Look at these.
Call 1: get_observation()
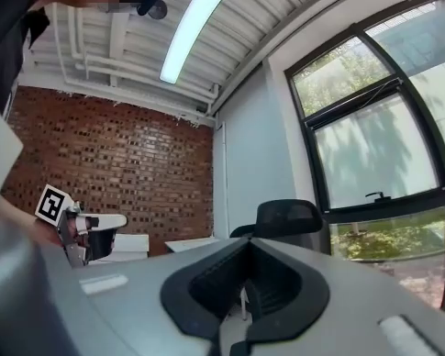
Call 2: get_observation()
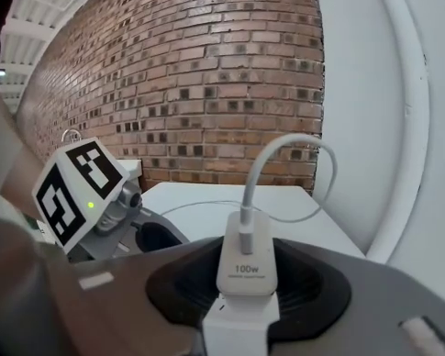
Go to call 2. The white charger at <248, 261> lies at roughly 0.3 feet from the camera.
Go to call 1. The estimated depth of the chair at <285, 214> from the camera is 1.9 feet.
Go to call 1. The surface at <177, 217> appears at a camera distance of 5.7 feet.
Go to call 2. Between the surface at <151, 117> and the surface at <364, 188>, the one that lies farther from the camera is the surface at <151, 117>.
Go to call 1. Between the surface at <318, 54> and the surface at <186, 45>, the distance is 4.5 feet.
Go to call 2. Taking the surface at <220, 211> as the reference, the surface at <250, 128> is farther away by 0.4 feet.
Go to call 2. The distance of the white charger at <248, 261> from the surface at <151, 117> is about 2.3 feet.
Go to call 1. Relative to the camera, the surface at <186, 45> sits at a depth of 3.2 feet.
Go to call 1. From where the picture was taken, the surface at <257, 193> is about 4.0 feet away.
